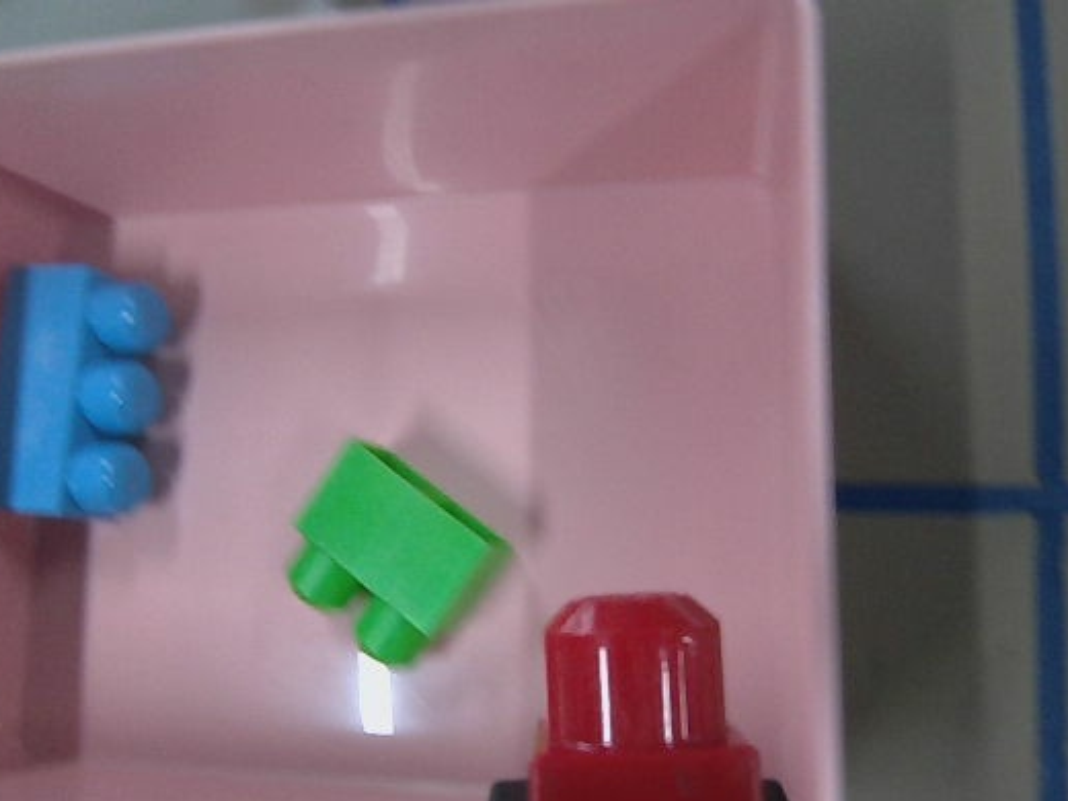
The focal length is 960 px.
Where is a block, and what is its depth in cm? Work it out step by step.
Pixel: (74, 401)
Edge pixels: (63, 516), (93, 270)
Span in the image = √((93 - 63)² + (516 - 270)²) = 248 px
True span ≈ 9.0 cm
Depth = focal length · true span / span in the image = 960 · 9.0 / 248 = 34.8 cm
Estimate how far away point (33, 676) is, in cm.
35.4
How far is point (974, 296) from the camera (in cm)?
33.0
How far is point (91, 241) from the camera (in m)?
0.374
